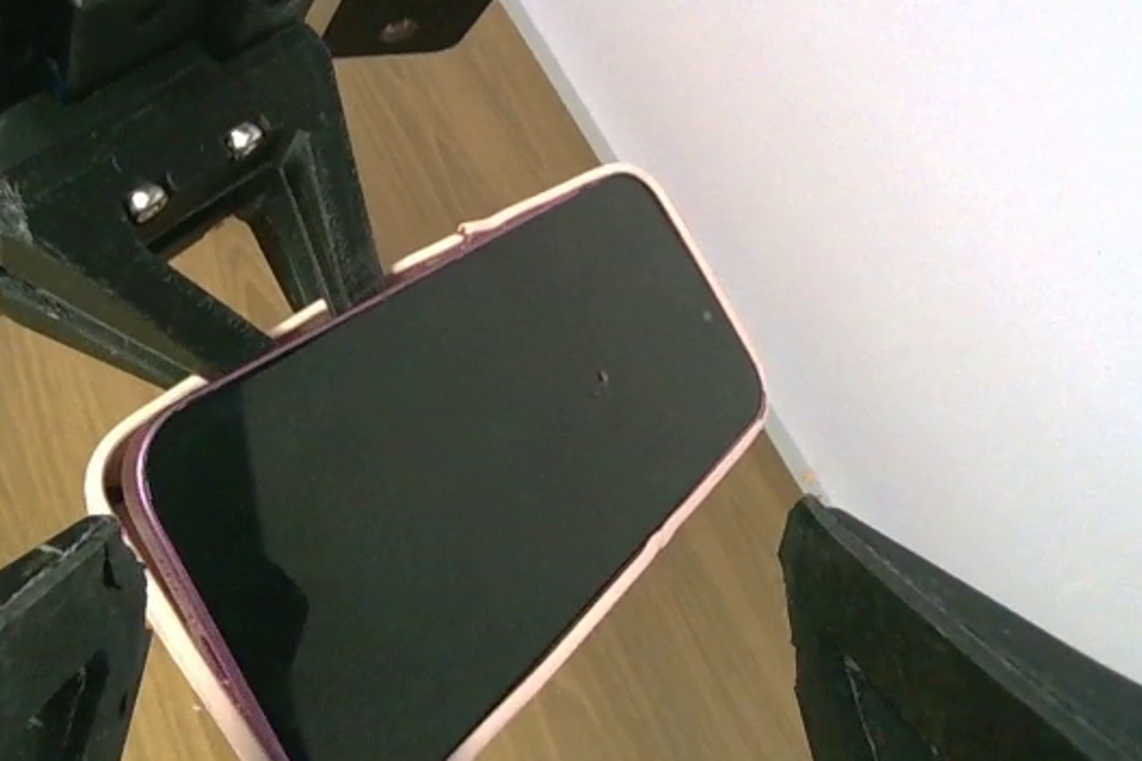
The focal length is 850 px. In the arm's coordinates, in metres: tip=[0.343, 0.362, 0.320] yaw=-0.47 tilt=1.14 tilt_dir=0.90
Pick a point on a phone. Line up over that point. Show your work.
Phone: pixel (386, 519)
Where the gripper would land: (350, 645)
Error right in the image ≈ 0.003 m
Error up in the image ≈ 0.020 m
Image right, in the arm's axes = (cos(yaw), sin(yaw)) = (cos(-0.47), sin(-0.47)) = (0.892, -0.453)
Image up, in the arm's axes = (-sin(yaw), cos(yaw)) = (0.453, 0.892)
Move = error right × image right + error up × image up = 0.003 × (0.892, -0.453) + 0.020 × (0.453, 0.892) = (0.012, 0.016) m
Target = tip + move = (0.343, 0.362) + (0.012, 0.016) = (0.355, 0.378) m
Length of the move = √(0.012² + 0.016²) = 0.02000 m
Lined up already (within 0.02 m)? 0.02000 ≥ 0.02, so no
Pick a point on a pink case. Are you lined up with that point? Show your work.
Pink case: pixel (204, 660)
Where the gripper would land: (350, 645)
Error right in the image ≈ -0.022 m
Error up in the image ≈ -0.003 m
Image right, in the arm's axes = (cos(yaw), sin(yaw)) = (cos(-0.47), sin(-0.47)) = (0.892, -0.453)
Image up, in the arm's axes = (-sin(yaw), cos(yaw)) = (0.453, 0.892)
Move = error right × image right + error up × image up = -0.022 × (0.892, -0.453) + (-0.003) × (0.453, 0.892) = (-0.021, 0.007) m
Target = tip + move = (0.343, 0.362) + (-0.021, 0.007) = (0.322, 0.369) m
Length of the move = √((-0.021)² + 0.007²) = 0.022 m
Lined up (within 0.02 m)? 0.022 ≥ 0.02, so no
